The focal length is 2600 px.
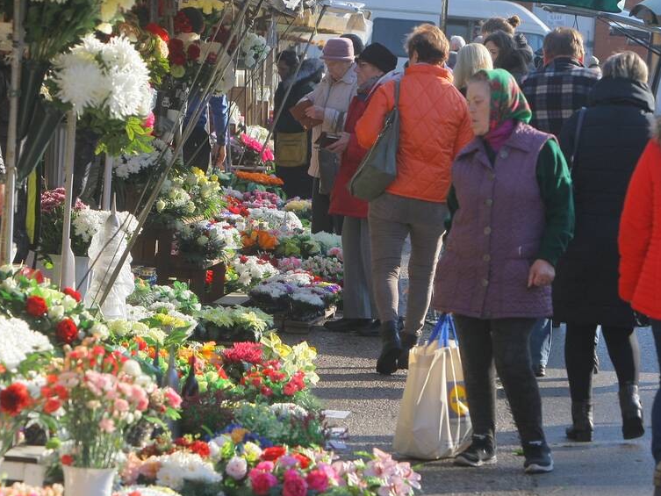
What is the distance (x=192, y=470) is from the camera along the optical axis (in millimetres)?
9539

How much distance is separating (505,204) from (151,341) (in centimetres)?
220

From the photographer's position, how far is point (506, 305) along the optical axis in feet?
36.6

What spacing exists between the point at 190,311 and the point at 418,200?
2.00 meters

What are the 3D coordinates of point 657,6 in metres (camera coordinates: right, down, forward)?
(2.16, -1.60, 17.22)

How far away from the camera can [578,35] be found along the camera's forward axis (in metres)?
15.4

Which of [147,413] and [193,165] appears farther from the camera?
[193,165]

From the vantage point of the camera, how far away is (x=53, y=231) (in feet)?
47.1

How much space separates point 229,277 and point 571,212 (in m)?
8.89

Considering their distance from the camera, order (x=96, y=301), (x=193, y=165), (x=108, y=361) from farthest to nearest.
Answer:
(x=193, y=165) > (x=96, y=301) > (x=108, y=361)

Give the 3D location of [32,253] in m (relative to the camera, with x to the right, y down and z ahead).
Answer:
(-1.62, 0.03, 14.19)

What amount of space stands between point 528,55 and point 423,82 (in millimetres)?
3582

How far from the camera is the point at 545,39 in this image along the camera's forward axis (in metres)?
15.5

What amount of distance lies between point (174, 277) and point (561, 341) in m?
2.82

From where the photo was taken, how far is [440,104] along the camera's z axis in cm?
1471

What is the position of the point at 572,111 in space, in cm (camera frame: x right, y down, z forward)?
(140, -79, 1507)

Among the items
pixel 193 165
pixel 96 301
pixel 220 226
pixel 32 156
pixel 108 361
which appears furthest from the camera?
pixel 193 165

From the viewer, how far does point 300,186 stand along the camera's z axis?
30669mm

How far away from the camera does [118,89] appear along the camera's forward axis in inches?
433

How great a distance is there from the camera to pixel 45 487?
837 centimetres

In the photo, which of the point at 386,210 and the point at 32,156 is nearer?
the point at 32,156

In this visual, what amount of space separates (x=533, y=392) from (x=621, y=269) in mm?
1040
